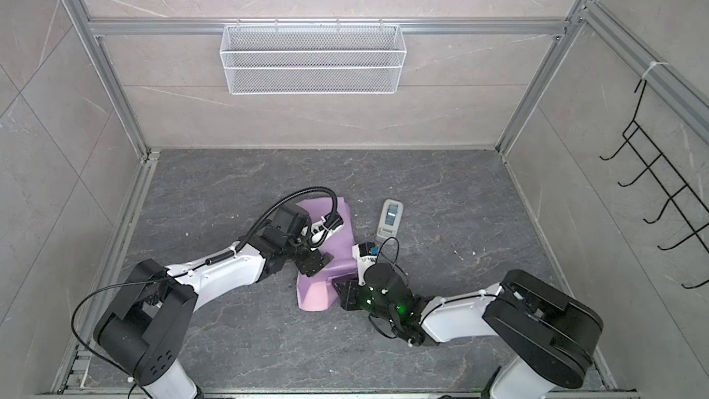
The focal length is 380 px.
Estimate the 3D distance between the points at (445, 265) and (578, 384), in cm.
52.1
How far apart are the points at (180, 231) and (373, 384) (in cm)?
61.4
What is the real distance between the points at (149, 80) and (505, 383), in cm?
108.1
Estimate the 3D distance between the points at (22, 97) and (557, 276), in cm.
132.3
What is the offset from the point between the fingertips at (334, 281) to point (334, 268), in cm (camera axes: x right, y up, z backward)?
-0.1, 3.7, 2.6
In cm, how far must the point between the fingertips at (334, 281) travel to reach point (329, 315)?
8.0
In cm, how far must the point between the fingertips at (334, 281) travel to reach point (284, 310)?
13.6
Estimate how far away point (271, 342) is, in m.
0.85
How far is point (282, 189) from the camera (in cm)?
112.2
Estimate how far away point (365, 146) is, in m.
1.25
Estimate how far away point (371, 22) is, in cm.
91.8
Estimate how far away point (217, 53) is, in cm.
86.3
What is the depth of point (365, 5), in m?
0.91
